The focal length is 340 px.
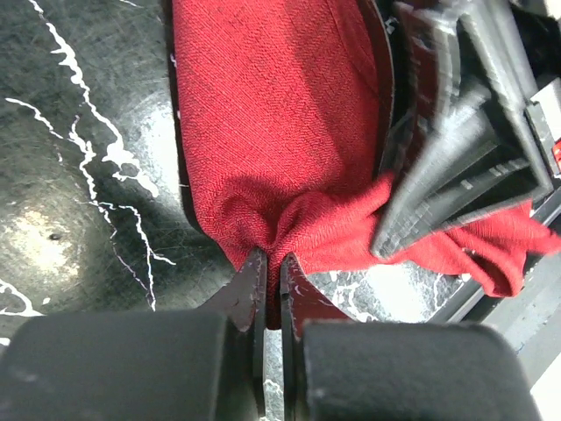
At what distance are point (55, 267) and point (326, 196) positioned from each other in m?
0.114

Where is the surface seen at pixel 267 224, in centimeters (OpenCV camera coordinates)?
(-0.6, 0.4, 14.2)

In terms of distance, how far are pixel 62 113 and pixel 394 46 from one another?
12.9cm

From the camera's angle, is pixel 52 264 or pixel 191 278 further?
pixel 191 278

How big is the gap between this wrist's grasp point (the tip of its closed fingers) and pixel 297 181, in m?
0.036

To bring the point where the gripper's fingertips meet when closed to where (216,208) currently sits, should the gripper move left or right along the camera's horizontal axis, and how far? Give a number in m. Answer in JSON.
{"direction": "left", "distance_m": 0.025}

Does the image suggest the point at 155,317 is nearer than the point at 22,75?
Yes

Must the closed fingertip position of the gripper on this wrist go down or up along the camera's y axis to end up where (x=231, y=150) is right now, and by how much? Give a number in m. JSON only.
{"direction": "up", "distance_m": 0.046}

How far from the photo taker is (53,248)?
131 mm

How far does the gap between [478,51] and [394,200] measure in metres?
0.071

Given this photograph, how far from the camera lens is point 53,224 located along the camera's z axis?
0.129 m

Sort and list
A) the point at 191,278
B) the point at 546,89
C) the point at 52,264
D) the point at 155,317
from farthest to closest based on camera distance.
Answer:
1. the point at 191,278
2. the point at 52,264
3. the point at 546,89
4. the point at 155,317

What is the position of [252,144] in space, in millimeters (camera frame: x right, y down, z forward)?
(-13, -30, 147)

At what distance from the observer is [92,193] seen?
0.437 ft

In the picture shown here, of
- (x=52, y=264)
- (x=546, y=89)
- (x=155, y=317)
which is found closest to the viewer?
(x=155, y=317)

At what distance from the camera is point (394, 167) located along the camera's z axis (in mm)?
161

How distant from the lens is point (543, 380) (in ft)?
0.101

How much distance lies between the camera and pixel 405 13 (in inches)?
4.45

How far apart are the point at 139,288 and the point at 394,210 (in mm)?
118

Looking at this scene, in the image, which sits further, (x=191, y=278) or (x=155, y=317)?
(x=191, y=278)

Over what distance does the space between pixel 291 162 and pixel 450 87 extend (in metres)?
0.072

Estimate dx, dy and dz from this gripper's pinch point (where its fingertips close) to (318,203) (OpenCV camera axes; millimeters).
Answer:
(18, -24, -1)

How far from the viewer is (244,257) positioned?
143 mm

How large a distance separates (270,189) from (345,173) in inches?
1.63

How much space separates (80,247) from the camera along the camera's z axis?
135mm

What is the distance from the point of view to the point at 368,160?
0.175 metres

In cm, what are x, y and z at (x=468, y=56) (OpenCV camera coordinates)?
(5.4, -4.6, 9.8)
